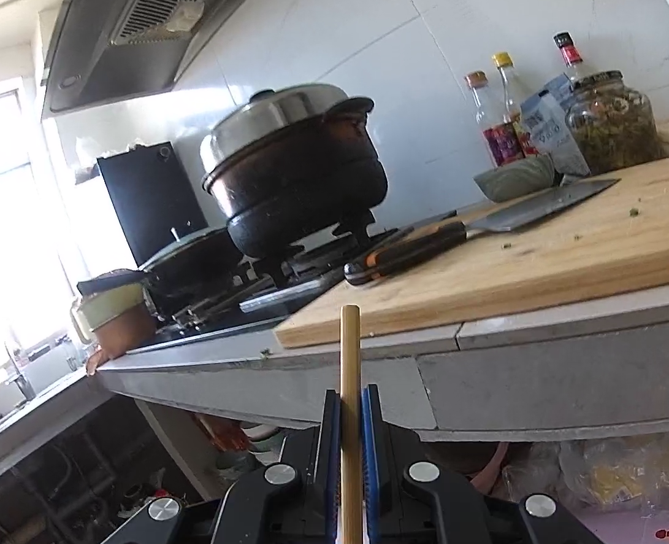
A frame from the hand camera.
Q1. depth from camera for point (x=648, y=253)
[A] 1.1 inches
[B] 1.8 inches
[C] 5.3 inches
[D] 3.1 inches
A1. C

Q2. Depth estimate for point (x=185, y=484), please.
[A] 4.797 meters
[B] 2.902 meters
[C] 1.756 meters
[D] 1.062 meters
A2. D

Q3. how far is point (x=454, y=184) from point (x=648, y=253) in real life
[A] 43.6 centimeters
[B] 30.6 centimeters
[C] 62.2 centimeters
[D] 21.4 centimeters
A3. C

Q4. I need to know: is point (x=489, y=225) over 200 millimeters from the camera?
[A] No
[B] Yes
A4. B

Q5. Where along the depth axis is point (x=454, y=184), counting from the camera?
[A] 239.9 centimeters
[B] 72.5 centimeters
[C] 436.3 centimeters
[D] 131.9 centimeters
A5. B

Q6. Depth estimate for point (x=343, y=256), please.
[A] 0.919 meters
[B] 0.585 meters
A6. B

